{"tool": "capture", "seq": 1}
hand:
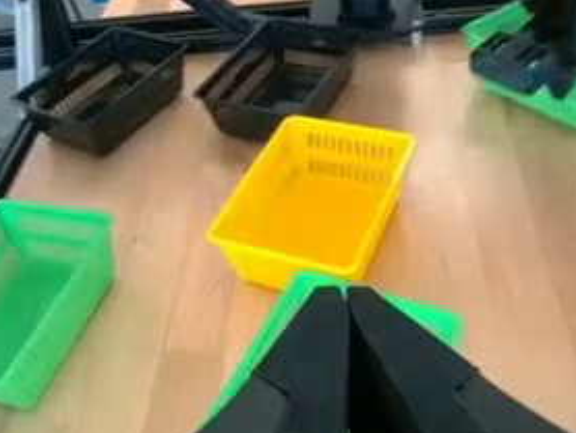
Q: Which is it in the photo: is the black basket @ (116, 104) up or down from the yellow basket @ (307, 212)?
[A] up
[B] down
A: A
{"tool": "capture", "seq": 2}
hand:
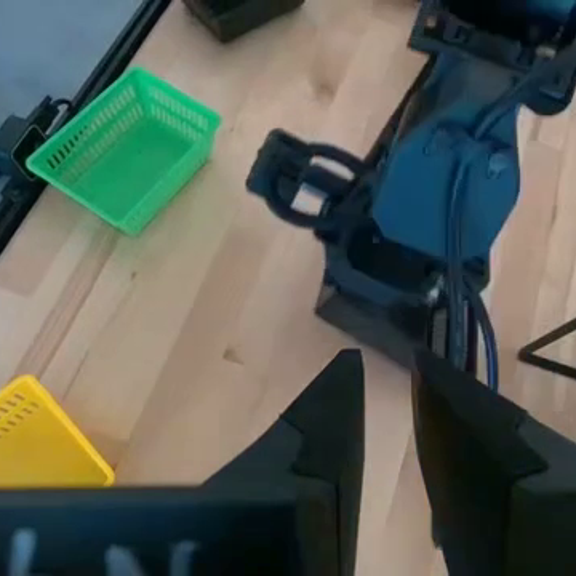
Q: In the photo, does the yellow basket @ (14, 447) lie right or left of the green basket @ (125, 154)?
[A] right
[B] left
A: B
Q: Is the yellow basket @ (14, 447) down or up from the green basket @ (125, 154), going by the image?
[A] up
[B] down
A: B
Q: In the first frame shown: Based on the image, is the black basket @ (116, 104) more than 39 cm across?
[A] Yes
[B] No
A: B
